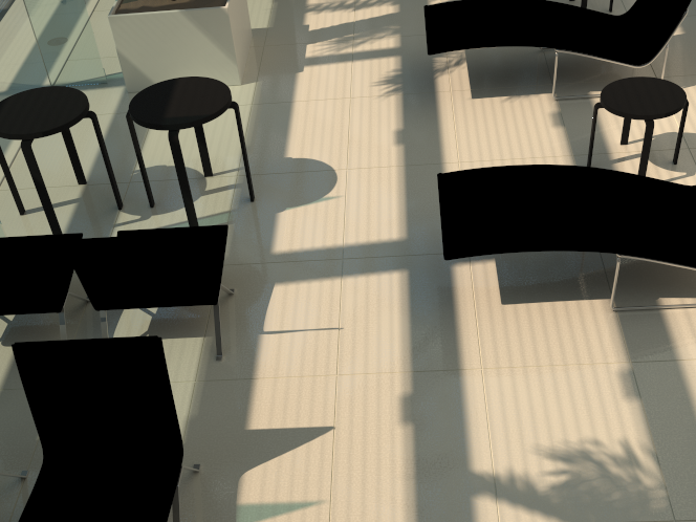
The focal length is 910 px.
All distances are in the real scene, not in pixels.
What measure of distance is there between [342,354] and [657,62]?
4.30 meters

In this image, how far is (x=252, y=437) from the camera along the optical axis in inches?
190

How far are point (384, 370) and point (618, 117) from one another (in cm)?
329

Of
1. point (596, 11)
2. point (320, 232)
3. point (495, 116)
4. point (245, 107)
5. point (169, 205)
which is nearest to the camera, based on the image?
point (320, 232)

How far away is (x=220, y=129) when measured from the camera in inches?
304

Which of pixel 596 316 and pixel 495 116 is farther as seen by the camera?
pixel 495 116

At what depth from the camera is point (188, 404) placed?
509cm

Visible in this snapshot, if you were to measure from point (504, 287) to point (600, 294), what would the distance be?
571 mm

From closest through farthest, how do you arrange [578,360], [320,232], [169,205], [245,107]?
[578,360]
[320,232]
[169,205]
[245,107]

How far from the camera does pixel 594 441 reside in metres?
4.61

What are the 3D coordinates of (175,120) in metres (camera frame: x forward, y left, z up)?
(6.17, 1.10, 0.87)

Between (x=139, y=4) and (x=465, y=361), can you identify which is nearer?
(x=465, y=361)

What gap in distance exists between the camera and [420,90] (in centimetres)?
798

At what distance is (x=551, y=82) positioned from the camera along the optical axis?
792 centimetres

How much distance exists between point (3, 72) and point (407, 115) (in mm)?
3173

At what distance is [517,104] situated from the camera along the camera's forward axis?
7651 millimetres

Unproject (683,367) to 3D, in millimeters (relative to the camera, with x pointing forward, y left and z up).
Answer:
(5019, -1848, -578)

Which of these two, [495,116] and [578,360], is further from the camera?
[495,116]

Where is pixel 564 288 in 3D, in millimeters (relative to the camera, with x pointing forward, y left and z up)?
(5677, -1322, -173)

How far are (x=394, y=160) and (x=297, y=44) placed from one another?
2.34 metres

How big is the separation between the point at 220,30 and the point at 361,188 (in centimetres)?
216

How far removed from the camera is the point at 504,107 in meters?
7.63

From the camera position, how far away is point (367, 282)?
5.89 meters
